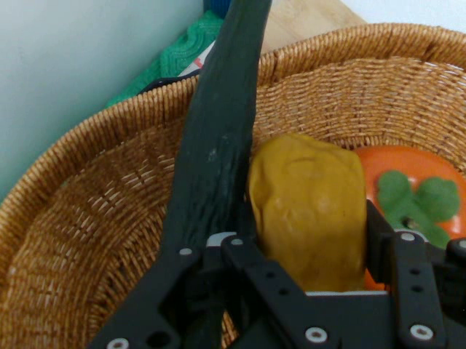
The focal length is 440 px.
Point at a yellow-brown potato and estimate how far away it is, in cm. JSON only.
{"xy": [309, 208], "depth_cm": 16.2}
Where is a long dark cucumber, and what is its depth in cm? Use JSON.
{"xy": [218, 139], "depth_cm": 20.3}
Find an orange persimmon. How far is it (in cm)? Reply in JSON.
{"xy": [416, 190], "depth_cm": 22.2}
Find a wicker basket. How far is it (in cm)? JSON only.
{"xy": [94, 211], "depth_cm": 25.6}
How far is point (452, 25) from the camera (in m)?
0.344
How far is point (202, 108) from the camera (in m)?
0.209
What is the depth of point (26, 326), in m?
0.234
